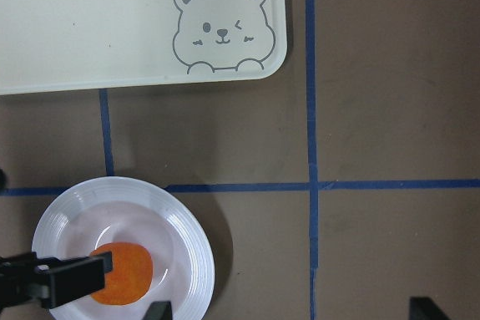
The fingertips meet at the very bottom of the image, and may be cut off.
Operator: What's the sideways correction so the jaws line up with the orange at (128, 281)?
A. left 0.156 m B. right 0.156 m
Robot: A.
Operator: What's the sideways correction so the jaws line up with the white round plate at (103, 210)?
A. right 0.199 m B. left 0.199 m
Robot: B.
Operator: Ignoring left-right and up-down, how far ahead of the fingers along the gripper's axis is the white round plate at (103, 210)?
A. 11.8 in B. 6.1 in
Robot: A.
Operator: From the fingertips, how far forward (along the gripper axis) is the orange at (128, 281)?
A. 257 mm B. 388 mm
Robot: A.
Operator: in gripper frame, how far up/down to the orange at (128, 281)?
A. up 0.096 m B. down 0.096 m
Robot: B.
